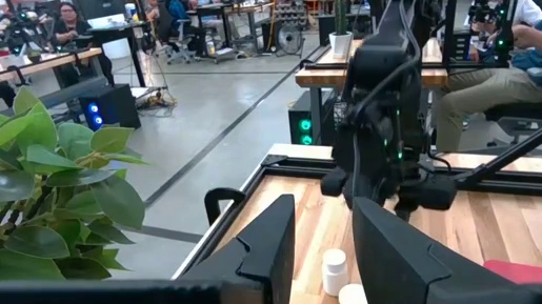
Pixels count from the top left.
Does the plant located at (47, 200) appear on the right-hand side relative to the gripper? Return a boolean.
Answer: false
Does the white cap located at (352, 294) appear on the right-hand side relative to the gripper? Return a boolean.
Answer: true
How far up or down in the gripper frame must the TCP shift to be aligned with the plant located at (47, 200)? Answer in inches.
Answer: 1.5 in down
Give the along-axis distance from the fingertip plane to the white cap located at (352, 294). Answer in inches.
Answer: 11.4 in
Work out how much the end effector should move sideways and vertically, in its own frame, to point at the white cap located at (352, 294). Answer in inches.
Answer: 2.6 in right, then 11.6 in down
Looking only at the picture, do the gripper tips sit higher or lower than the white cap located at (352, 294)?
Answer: higher
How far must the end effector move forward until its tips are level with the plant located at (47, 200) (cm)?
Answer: 8.4 cm
